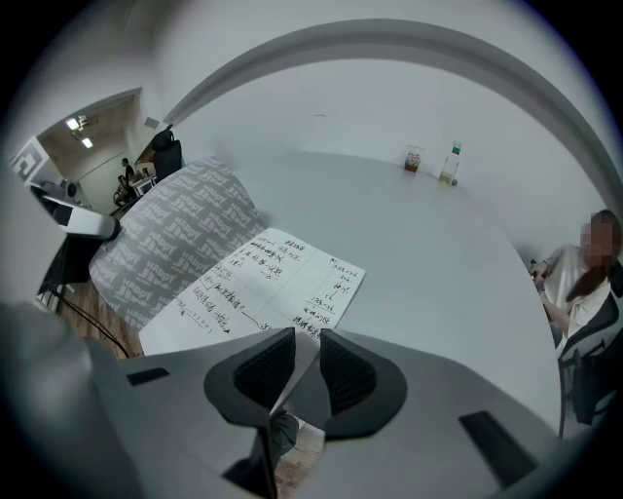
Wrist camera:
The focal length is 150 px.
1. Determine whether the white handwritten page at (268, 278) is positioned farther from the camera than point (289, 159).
No.
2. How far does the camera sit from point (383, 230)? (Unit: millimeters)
Maybe 210 mm.
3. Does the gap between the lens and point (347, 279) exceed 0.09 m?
Yes.
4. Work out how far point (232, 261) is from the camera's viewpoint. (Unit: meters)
Its depth is about 0.167 m.
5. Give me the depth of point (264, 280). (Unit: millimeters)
149 mm from the camera.
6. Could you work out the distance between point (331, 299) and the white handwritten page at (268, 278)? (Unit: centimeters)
I get 6.8 cm.
